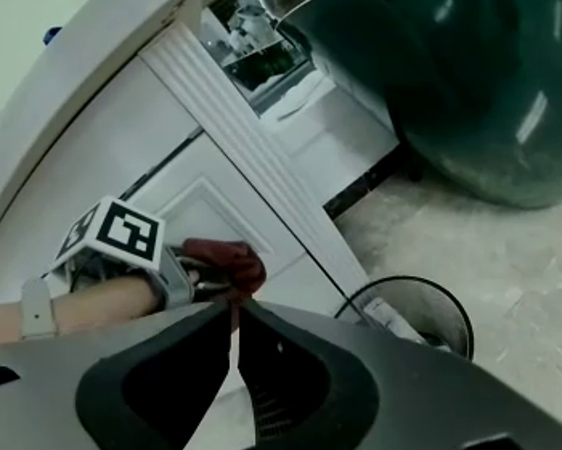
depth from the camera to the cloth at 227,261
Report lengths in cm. The cloth at 227,261 has a depth from the camera of 28.2 cm.
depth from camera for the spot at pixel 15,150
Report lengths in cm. The spot at pixel 15,150 has a depth from the camera of 11.7 cm.
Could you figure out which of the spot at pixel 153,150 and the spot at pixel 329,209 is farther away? From the camera's viewpoint, the farther of the spot at pixel 153,150 and the spot at pixel 329,209 is the spot at pixel 329,209.
